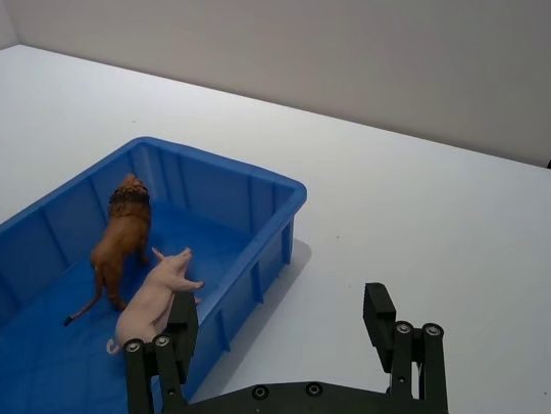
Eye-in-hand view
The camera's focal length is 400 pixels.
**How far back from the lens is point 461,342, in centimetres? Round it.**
Approx. 29 centimetres

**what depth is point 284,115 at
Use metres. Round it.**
Approx. 0.55 metres

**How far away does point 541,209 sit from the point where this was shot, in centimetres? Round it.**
Approx. 40 centimetres

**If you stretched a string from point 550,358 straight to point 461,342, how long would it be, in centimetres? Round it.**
Approx. 6 centimetres

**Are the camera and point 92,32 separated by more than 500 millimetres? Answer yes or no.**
Yes

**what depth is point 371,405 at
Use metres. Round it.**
Approx. 0.11 metres

